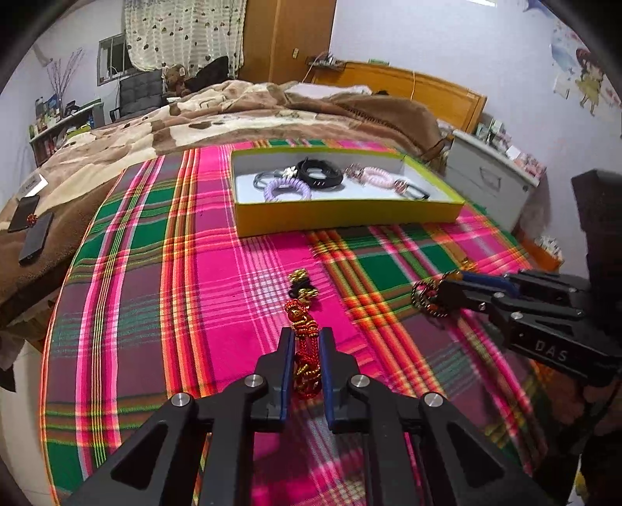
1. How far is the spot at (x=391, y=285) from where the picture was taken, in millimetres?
Approximately 186 mm.
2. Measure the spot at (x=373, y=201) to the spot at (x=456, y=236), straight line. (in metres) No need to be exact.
About 0.13 m.
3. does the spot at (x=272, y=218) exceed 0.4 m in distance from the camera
No
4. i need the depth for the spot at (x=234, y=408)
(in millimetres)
The spot at (x=234, y=408) sits about 62 mm away.
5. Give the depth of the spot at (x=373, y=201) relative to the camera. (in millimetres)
215 mm or so.
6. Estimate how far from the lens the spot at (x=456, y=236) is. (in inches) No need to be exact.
It's 10 in away.
